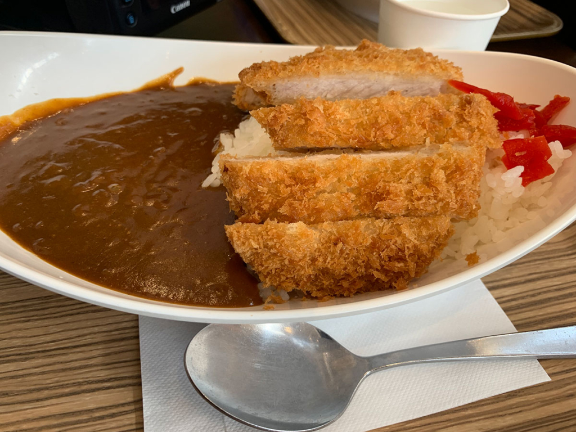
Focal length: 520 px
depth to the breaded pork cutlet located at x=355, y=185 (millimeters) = 199
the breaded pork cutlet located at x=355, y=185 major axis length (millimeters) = 97
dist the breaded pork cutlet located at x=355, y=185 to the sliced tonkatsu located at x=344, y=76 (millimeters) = 66
